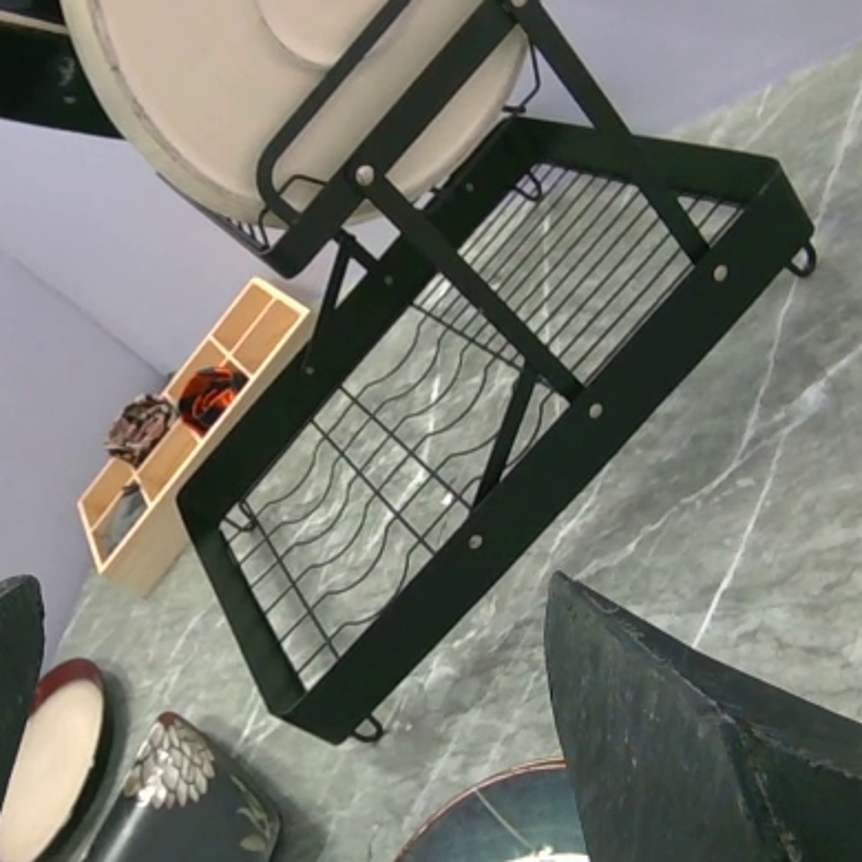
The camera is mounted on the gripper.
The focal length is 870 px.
Question: 20 inches forward along the gripper axis — would that still leave it short of the round cream plate near x=202, y=51?
Answer: no

Question: Is the round cream plate near x=202, y=51 on the left or right of the gripper as seen in the photo?
Answer: left

